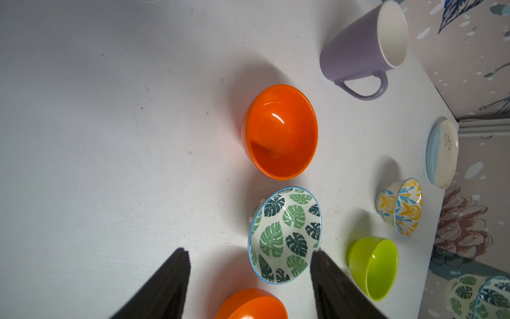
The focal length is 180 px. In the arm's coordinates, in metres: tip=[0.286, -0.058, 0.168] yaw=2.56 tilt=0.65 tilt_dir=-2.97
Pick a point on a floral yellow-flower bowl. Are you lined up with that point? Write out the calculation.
Floral yellow-flower bowl: pixel (394, 197)
Where the gripper would land if it went straight down: (194, 194)
Gap right in the image ≈ 0.391 m
Gap up in the image ≈ -0.042 m
Image right, in the arm's axes = (cos(yaw), sin(yaw)) = (cos(2.56), sin(2.56)) = (-0.836, 0.549)
Image up, in the arm's axes = (-sin(yaw), cos(yaw)) = (-0.549, -0.836)
Move = gap right × image right + gap up × image up = 0.391 × (-0.836, 0.549) + (-0.042) × (-0.549, -0.836) = (-0.304, 0.250) m
Goal = tip + move = (0.286, -0.058) + (-0.304, 0.250) = (-0.018, 0.192) m
Distance to move = √((-0.304)² + 0.250²) = 0.394 m
Lined up (within 0.02 m)? 0.394 ≥ 0.02, so no
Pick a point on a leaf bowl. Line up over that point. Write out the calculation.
Leaf bowl: pixel (285, 218)
Where the gripper would land if it went straight down: (194, 194)
Gap right in the image ≈ 0.137 m
Gap up in the image ≈ -0.050 m
Image right, in the arm's axes = (cos(yaw), sin(yaw)) = (cos(2.56), sin(2.56)) = (-0.836, 0.549)
Image up, in the arm's axes = (-sin(yaw), cos(yaw)) = (-0.549, -0.836)
Move = gap right × image right + gap up × image up = 0.137 × (-0.836, 0.549) + (-0.050) × (-0.549, -0.836) = (-0.087, 0.117) m
Goal = tip + move = (0.286, -0.058) + (-0.087, 0.117) = (0.199, 0.059) m
Distance to move = √((-0.087)² + 0.117²) = 0.146 m
Lined up already (within 0.02 m)? 0.146 ≥ 0.02, so no
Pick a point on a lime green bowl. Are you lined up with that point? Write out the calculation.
Lime green bowl: pixel (372, 254)
Where the gripper would land if it went straight down: (194, 194)
Gap right in the image ≈ 0.298 m
Gap up in the image ≈ -0.126 m
Image right, in the arm's axes = (cos(yaw), sin(yaw)) = (cos(2.56), sin(2.56)) = (-0.836, 0.549)
Image up, in the arm's axes = (-sin(yaw), cos(yaw)) = (-0.549, -0.836)
Move = gap right × image right + gap up × image up = 0.298 × (-0.836, 0.549) + (-0.126) × (-0.549, -0.836) = (-0.180, 0.269) m
Goal = tip + move = (0.286, -0.058) + (-0.180, 0.269) = (0.106, 0.211) m
Distance to move = √((-0.180)² + 0.269²) = 0.324 m
Lined up (within 0.02 m)? 0.324 ≥ 0.02, so no
